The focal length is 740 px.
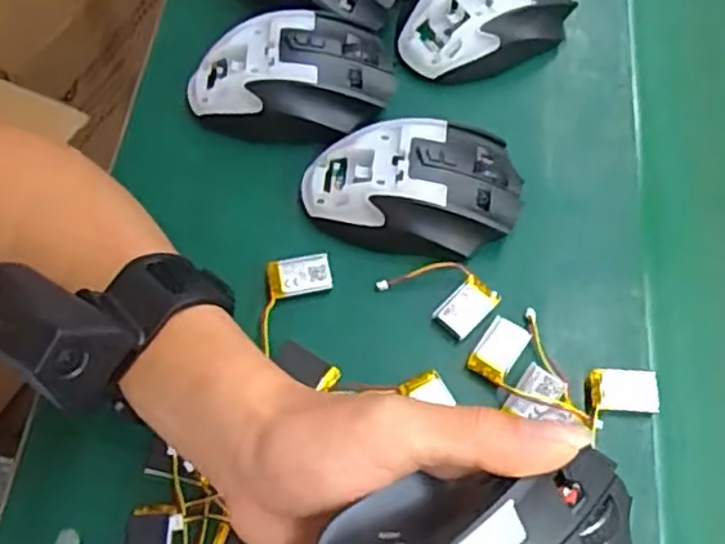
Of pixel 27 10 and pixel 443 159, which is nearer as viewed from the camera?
pixel 443 159

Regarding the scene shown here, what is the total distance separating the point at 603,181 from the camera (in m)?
0.426

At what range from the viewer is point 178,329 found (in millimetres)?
289

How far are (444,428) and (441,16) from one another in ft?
1.004

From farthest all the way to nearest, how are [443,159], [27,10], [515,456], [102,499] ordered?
1. [27,10]
2. [443,159]
3. [102,499]
4. [515,456]

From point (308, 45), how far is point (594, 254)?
0.643ft

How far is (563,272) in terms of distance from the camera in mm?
394

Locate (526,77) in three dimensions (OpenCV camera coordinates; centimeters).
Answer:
(10.3, -12.2, 45.8)

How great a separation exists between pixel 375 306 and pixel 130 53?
99.9 cm

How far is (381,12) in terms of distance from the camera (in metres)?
0.450

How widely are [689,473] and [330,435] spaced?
216mm

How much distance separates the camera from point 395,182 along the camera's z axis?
0.381 m

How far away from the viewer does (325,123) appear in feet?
1.354

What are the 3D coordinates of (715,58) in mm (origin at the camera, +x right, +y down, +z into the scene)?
(238, -144, 483)

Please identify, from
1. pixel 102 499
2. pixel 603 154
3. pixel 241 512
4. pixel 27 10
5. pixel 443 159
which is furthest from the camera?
pixel 27 10

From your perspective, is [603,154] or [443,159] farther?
[603,154]

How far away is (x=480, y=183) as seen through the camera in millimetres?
388

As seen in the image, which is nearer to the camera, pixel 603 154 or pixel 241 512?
pixel 241 512

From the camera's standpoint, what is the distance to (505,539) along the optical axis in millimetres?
211

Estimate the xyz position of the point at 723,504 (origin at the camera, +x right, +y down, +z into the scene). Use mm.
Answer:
(176, 113, 348)

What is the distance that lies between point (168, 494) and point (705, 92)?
402 millimetres

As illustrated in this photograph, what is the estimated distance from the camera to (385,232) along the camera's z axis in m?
0.391

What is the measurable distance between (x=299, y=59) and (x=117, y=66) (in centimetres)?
89.8
